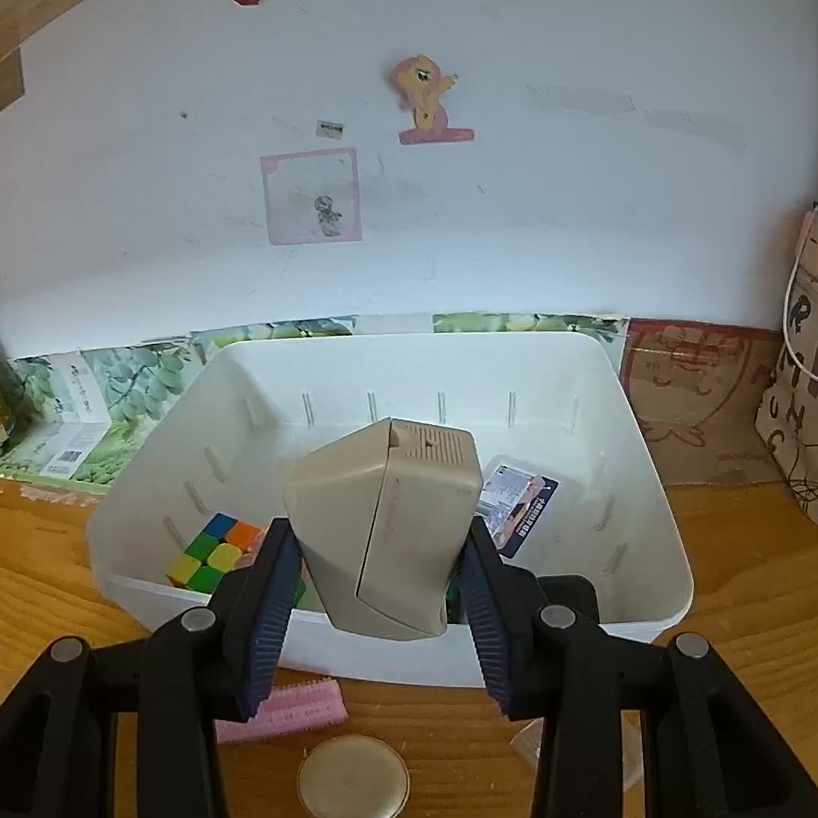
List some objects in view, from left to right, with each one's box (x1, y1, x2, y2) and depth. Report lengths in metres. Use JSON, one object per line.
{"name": "white plastic bin", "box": [88, 332, 693, 686], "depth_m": 0.361}
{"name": "colorful puzzle cube", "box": [166, 513, 306, 606], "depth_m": 0.246}
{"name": "pink comb", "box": [215, 679, 348, 743], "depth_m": 0.194}

